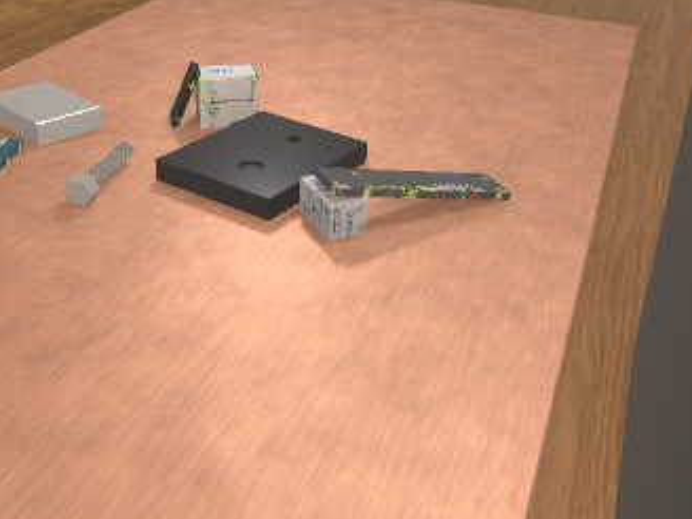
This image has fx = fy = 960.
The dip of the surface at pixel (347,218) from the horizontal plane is 89 deg.
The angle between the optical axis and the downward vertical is 60 deg.
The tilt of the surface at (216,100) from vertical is 0 deg.
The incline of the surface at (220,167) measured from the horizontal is 1 deg.
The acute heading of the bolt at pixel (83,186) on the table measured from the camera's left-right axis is 78 deg.
